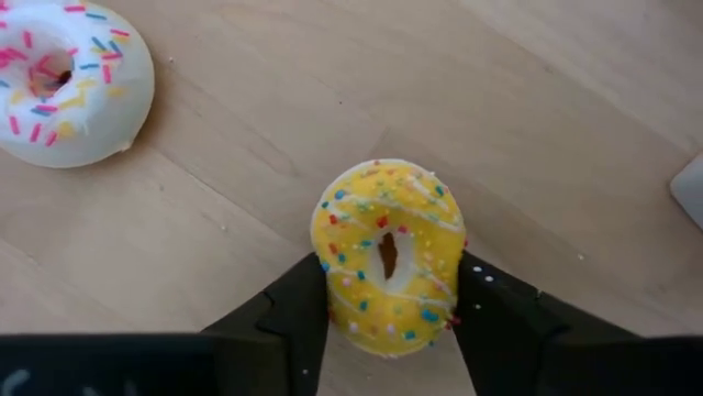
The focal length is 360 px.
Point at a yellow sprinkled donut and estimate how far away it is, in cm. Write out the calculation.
Location: (387, 259)
Opposite edges: (370, 162), (417, 350)
Size in pixels = sqrt((417 - 370)**2 + (350 - 162)**2) = 194 px
True size ~ 4.8 cm
Distance from the camera = focal length * true size / size in pixels = 360 * 4.8 / 194 = 8.9 cm
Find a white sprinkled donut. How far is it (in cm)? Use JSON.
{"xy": [60, 76], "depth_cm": 9.5}
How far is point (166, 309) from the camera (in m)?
0.093
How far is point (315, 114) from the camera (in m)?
0.096
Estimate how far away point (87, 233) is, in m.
0.092
